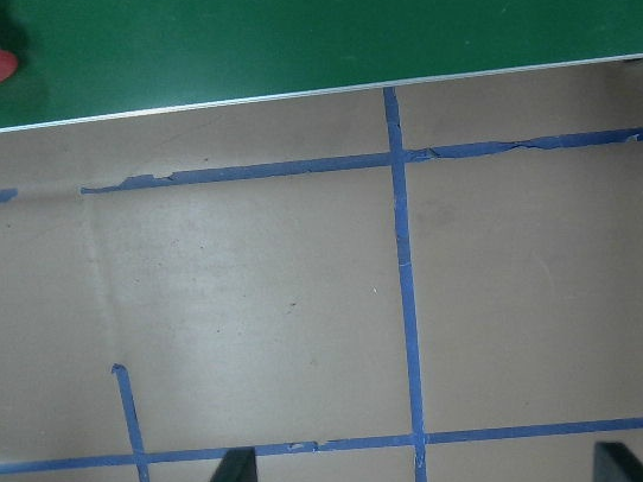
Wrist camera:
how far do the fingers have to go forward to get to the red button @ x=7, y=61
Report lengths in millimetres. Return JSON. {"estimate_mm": 193}
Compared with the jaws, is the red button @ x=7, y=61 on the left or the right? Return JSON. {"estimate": "left"}
